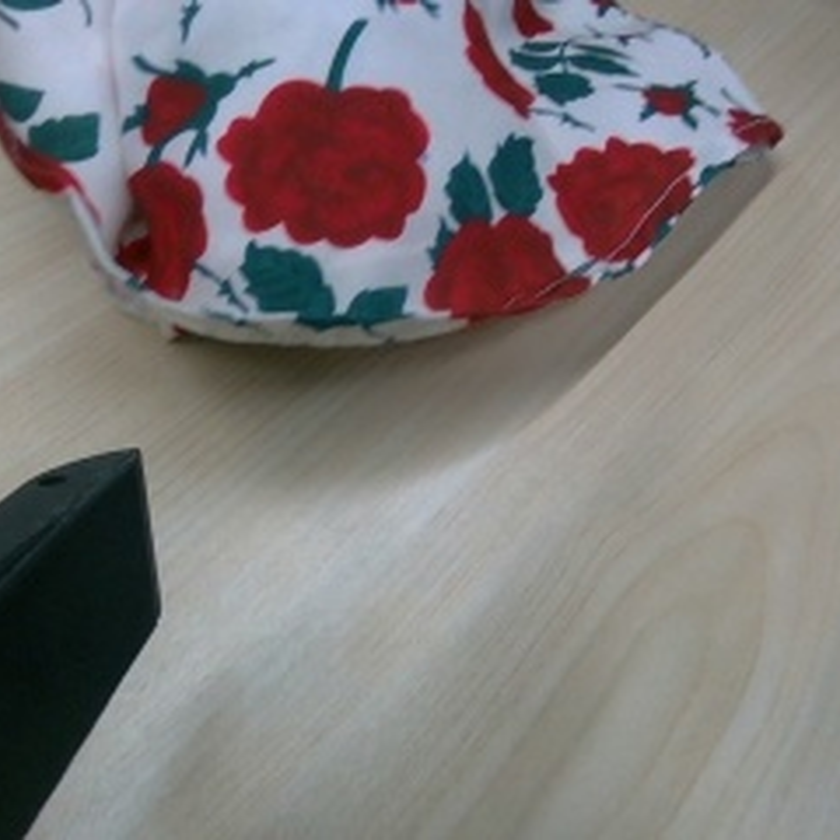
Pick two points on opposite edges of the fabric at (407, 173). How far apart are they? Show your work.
Actual span ≈ 14.7 cm
Edge pixels: (22, 173), (719, 173)
Span in the image = 719 - 22 = 697 px
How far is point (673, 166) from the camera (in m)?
0.178
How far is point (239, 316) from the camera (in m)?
0.121
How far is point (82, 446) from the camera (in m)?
0.141
